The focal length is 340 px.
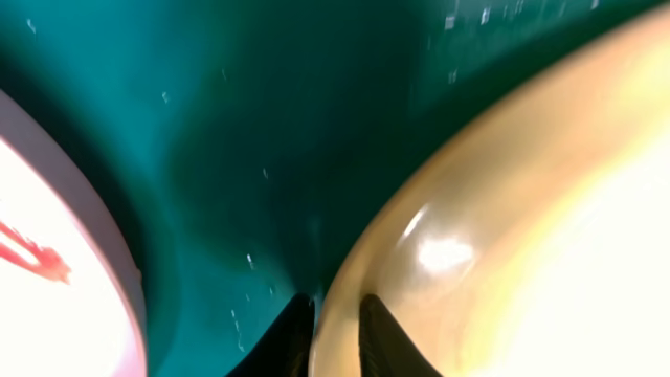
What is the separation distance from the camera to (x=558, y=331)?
0.098m

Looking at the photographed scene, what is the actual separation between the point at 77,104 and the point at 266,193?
47 millimetres

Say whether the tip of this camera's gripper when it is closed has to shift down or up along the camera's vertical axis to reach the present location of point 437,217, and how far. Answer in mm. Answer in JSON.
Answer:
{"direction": "up", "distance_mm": 27}

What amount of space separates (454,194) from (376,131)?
0.025m

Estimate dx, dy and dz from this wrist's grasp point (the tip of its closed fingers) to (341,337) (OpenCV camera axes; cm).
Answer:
(0.2, 1.1, 0.6)

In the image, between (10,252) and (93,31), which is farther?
(10,252)

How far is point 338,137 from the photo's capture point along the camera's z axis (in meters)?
0.077

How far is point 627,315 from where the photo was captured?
3.67 inches

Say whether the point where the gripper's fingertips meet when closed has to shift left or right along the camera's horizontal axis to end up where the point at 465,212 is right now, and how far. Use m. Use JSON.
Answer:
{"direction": "right", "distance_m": 0.033}

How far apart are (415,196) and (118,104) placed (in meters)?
0.072

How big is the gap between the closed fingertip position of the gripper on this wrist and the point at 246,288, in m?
0.026

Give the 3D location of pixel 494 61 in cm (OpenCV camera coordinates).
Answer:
(3.2, -2.6, 6.8)

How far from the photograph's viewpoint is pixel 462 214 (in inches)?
3.31

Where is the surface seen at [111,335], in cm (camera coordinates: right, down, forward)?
(-7.0, 4.5, 10.5)

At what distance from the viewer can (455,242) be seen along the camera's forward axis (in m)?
0.087

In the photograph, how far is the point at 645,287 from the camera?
0.293 ft

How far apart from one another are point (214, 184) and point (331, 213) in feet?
0.099

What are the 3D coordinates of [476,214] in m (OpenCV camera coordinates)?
(0.035, 0.006, 0.084)

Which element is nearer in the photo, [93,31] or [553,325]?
[93,31]

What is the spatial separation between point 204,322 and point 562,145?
110mm

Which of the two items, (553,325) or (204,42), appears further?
(553,325)

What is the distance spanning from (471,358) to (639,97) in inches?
3.23

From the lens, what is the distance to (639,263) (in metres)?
0.087

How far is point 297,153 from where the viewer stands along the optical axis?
3.14 inches

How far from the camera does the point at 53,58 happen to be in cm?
7.2
